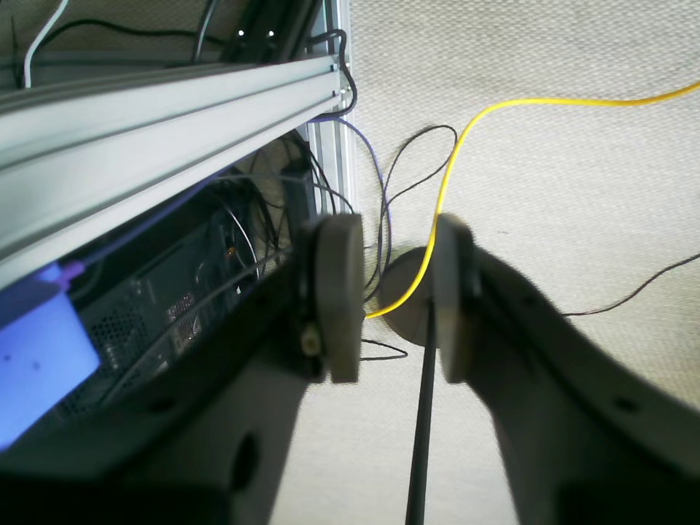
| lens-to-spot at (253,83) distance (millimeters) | 338 |
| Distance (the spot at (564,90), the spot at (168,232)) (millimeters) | 622 |
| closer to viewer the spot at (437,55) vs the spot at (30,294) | spot at (30,294) |
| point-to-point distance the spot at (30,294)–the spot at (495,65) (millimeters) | 599 |
